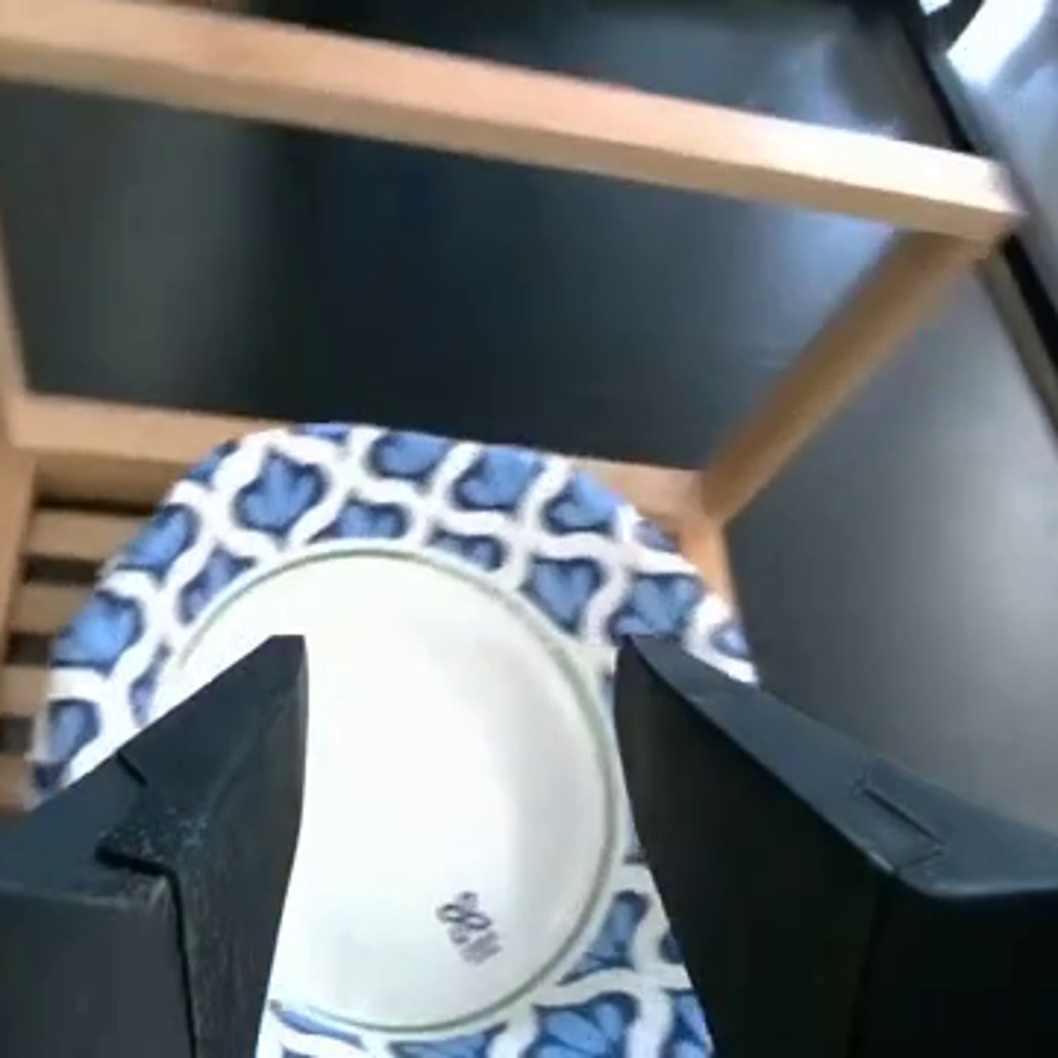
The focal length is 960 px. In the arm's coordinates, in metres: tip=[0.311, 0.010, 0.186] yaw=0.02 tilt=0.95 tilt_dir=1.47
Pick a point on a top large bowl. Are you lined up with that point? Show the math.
Top large bowl: pixel (401, 733)
Spot straight below the gripper: (336, 928)
Gap right in the picture ≈ 0.017 m
Gap up in the picture ≈ 0.053 m
Picture right, in the arm's axes = (cos(yaw), sin(yaw)) = (cos(0.02), sin(0.02)) = (1.000, 0.020)
Picture up, in the arm's axes = (-sin(yaw), cos(yaw)) = (-0.020, 1.000)
Move = gap right * picture right + gap up * picture up = 0.017 * (1.000, 0.020) + 0.053 * (-0.020, 1.000) = (0.016, 0.053) m
Goal = tip + move = (0.311, 0.010) + (0.016, 0.053) = (0.327, 0.063) m
Distance to move = sqrt(0.016^2 + 0.053^2) = 0.055 m
Lined up (within 0.02 m)? 0.055 >= 0.02, so no
